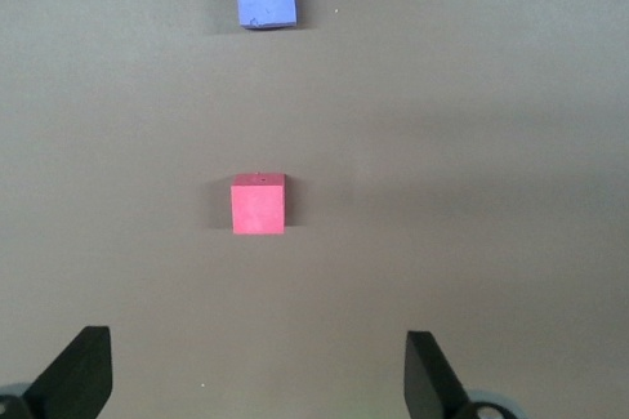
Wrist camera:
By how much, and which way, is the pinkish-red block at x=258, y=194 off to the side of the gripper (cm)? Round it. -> 3 cm to the left, more or less.
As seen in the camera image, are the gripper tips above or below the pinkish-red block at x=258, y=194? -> In the camera image, the gripper tips are below the pinkish-red block at x=258, y=194.
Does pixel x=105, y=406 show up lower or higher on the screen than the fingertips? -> In the image, pixel x=105, y=406 appears lower than the fingertips.
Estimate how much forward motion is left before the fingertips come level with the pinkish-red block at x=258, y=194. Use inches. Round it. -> 16 in or so.
